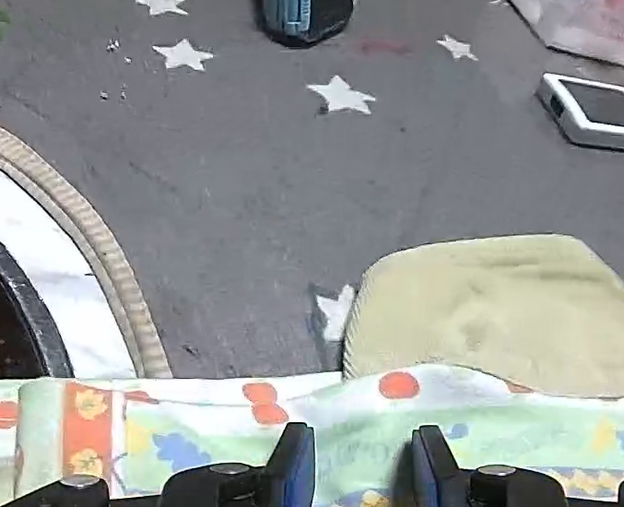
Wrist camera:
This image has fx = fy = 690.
Point (510, 267) to the spot at pixel (195, 429), how far? In inches, please.
Answer:
4.9 inches.
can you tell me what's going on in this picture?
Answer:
a gripper is over a colourful printed cloth, with a plain yellowish-green cloth-like item and a few other objects on a grey surface patterned with stars.
Find the difference in distance from the camera, the spot at pixel (601, 0) versus point (499, 279). In inches, please.
Answer:
5.8 inches.
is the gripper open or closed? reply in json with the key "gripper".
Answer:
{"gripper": "open"}
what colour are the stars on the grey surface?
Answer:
the stars are white.
need distance point (555, 430) to the spot at pixel (601, 0)
In inches, please.
Answer:
11.9 inches.
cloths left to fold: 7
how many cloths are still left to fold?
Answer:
7 cloths
